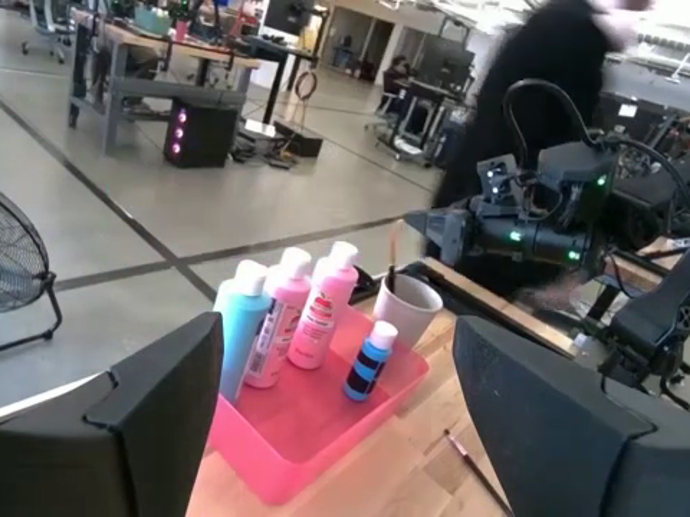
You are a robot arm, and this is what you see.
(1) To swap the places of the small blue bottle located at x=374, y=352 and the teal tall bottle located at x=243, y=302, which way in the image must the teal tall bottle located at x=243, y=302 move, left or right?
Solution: Right
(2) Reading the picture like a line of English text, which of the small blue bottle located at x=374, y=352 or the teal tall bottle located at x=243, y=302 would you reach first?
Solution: The teal tall bottle
